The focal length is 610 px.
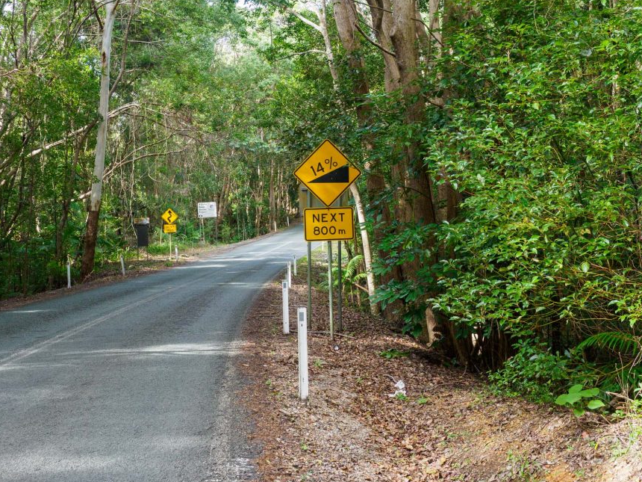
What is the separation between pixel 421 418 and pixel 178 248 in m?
36.5

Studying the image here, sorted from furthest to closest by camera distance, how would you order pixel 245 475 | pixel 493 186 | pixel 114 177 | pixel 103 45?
1. pixel 114 177
2. pixel 103 45
3. pixel 493 186
4. pixel 245 475

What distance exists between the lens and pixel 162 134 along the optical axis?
118 ft

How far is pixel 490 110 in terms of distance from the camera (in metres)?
6.90

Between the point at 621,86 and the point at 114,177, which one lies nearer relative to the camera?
the point at 621,86

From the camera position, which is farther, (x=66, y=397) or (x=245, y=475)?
(x=66, y=397)

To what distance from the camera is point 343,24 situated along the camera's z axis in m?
14.0

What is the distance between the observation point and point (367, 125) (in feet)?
38.3

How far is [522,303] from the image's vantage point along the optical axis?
681 centimetres

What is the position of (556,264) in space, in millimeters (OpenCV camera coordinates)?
(2150, 218, 5467)

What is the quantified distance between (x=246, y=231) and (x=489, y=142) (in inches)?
2149

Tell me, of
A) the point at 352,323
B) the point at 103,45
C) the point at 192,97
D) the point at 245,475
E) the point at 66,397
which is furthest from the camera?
the point at 192,97

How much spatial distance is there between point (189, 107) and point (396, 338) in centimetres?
2019

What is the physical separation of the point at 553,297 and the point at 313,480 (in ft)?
11.8

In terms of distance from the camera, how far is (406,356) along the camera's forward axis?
10.7 m

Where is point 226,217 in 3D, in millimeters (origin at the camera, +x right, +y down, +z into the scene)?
(-9317, -2378, 60236)

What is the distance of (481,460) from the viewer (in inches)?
241

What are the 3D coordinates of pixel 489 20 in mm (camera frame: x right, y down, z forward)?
(2173, -2843, 7668)

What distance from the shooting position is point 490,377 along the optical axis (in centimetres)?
777

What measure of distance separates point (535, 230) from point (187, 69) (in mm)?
26115

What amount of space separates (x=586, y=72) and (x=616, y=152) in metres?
1.20

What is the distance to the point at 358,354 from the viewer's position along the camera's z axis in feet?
34.7

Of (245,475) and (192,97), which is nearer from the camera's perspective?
(245,475)
